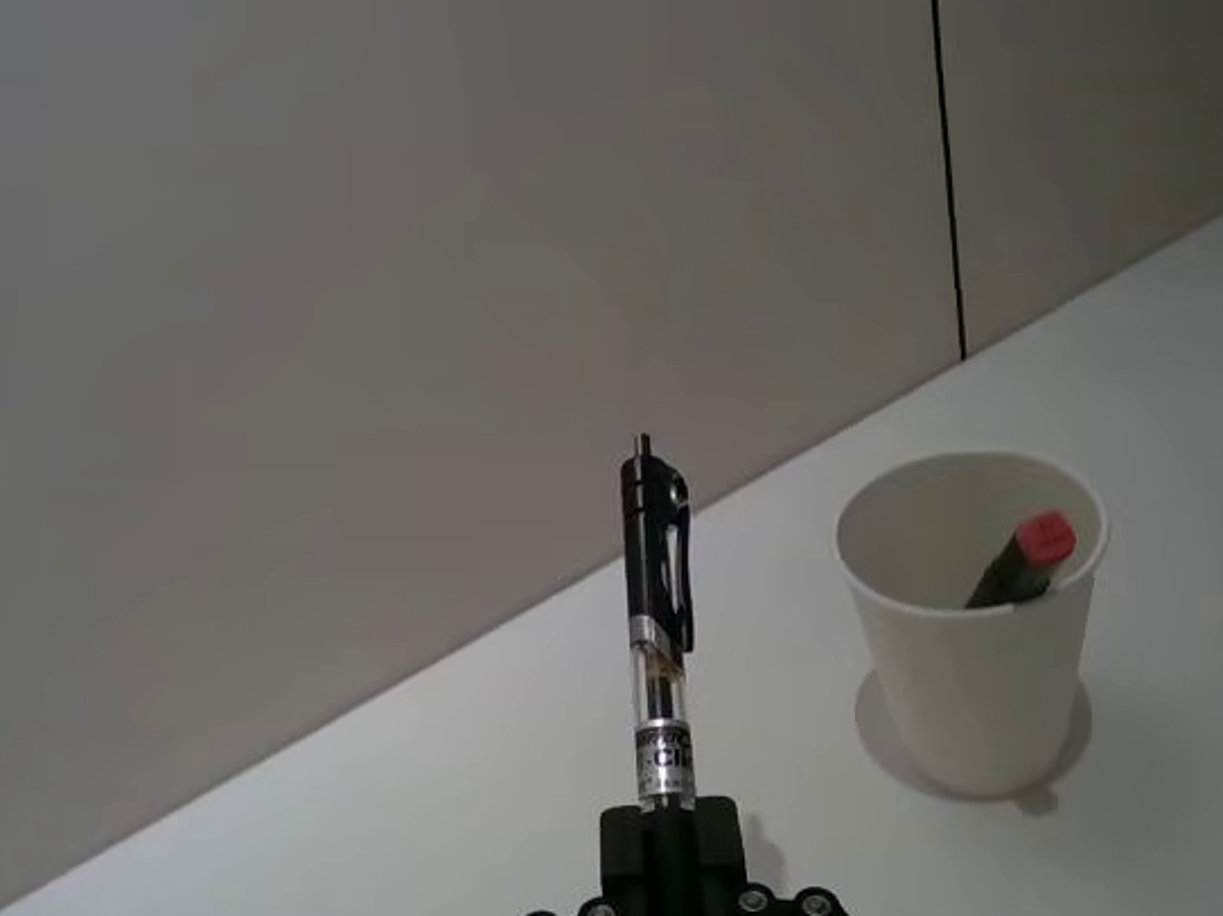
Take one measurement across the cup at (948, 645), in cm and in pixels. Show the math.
Physical size ≈ 12.5 cm
Opposite edges: (921, 769), (991, 450)
Apparent size = √((991 - 921)² + (769 - 450)²) = 327 px
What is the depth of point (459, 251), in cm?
41.0
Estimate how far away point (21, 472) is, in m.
0.368
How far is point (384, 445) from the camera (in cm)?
43.9
